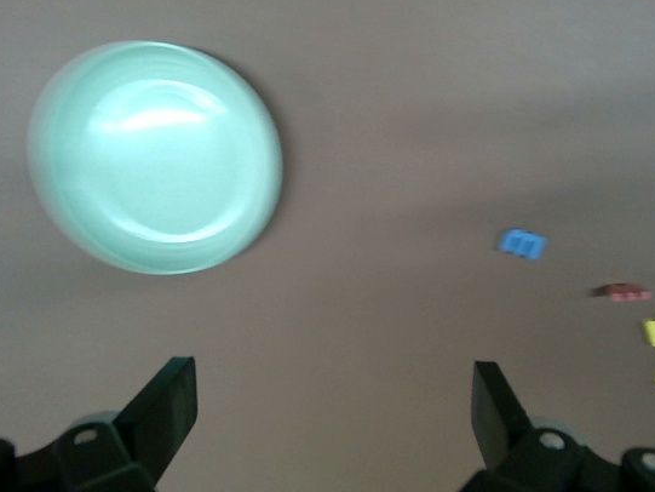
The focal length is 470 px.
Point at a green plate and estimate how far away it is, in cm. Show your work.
Pixel: (155, 147)
Edge pixels: (30, 157), (281, 157)
Size in pixels = 281 - 30 = 251 px
Actual size ≈ 22.8 cm
Depth = focal length * actual size / size in pixels = 470 * 22.8 / 251 = 42.7 cm
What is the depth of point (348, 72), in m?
0.415
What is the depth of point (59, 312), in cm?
45.0
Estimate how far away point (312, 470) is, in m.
0.505
